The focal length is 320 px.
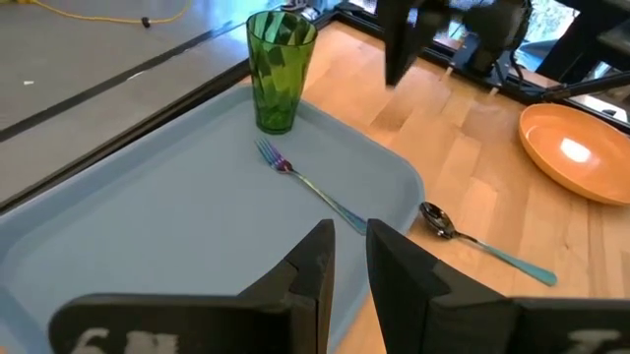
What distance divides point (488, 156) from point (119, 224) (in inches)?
23.08

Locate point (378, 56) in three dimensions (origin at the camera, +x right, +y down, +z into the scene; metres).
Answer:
(0.140, -0.286, 0.737)

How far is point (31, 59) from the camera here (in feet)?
4.85

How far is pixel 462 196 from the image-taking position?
49.8 centimetres

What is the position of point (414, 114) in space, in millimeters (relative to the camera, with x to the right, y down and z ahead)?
(188, -127, 616)

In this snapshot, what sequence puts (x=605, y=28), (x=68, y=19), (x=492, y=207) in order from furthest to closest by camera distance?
1. (x=68, y=19)
2. (x=605, y=28)
3. (x=492, y=207)

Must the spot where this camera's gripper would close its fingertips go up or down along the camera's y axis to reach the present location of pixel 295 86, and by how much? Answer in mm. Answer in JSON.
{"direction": "up", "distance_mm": 154}

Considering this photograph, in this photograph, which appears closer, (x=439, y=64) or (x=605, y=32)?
(x=439, y=64)

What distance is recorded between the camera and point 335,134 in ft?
1.73

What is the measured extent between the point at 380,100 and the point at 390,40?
292mm

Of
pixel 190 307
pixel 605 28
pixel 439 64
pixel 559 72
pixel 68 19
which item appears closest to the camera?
pixel 190 307

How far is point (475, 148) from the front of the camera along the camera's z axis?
0.58 metres

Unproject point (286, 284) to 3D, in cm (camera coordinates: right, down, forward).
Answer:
(-0.6, 2.1, 6.3)

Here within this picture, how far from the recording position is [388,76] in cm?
36.3

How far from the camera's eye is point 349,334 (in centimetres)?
33.8

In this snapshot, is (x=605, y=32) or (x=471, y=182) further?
(x=605, y=32)

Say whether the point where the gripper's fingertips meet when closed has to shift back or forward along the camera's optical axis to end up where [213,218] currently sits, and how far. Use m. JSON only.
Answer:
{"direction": "forward", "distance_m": 0.285}

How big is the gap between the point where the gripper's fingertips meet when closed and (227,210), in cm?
32.2

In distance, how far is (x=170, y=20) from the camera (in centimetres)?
198.9

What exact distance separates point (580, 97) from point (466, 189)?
491 mm

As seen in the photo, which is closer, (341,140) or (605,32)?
(341,140)

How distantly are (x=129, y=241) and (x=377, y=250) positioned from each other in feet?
1.17

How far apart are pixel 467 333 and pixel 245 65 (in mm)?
622

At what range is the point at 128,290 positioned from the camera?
1.066 feet

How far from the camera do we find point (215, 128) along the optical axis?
49.5 cm

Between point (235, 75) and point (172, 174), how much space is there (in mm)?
243

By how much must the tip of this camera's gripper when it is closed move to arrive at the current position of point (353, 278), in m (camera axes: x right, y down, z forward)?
(0.033, 0.098, 0.269)
